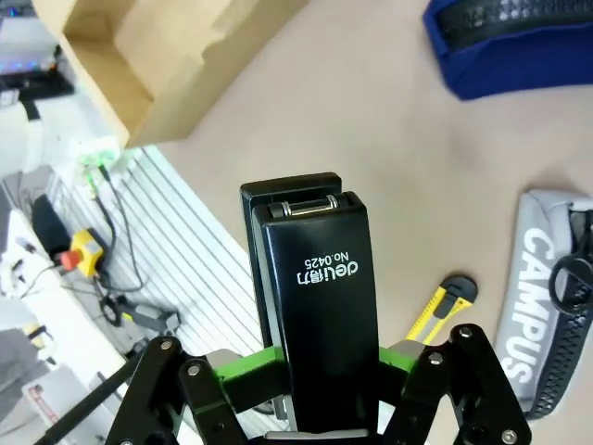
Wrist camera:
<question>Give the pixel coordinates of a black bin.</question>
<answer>This photo doesn't show any black bin.</answer>
<question>Say the depth of the black stapler @ [315, 297]. In cm, please. Answer in a sentence.</question>
<answer>Relative to the camera, the black stapler @ [315, 297] sits at a depth of 10.8 cm.</answer>
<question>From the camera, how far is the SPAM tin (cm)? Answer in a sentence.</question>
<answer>I can't spot any SPAM tin.</answer>
<question>At which pixel can you see the navy zip pencil pouch, and how far away, in cm?</question>
<answer>[519, 69], 18.4 cm</answer>
